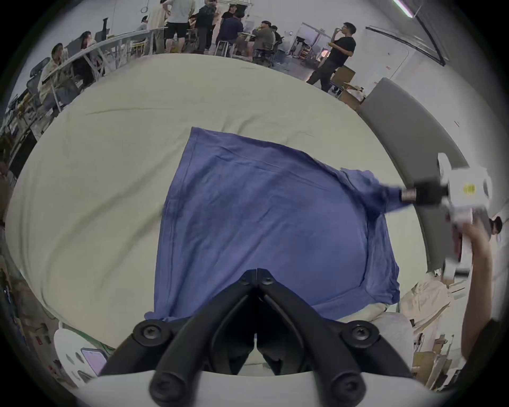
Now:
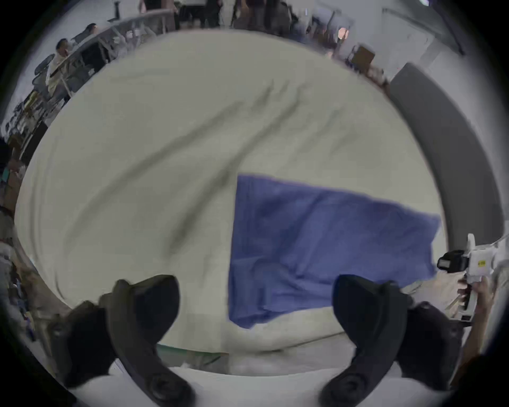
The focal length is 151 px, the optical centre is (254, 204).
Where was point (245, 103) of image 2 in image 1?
[185, 140]
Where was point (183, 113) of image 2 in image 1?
[129, 156]
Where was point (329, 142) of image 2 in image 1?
[270, 173]
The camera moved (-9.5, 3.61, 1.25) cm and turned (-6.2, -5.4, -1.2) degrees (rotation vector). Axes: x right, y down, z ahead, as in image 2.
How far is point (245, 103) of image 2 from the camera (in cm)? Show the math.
Same point in image 1: (185, 140)
Lens distortion: too large to triangulate
Depth ≈ 25.3 cm
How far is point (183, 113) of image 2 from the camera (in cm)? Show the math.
Same point in image 1: (129, 156)
Lens distortion: too large to triangulate
Depth ≈ 21.5 cm
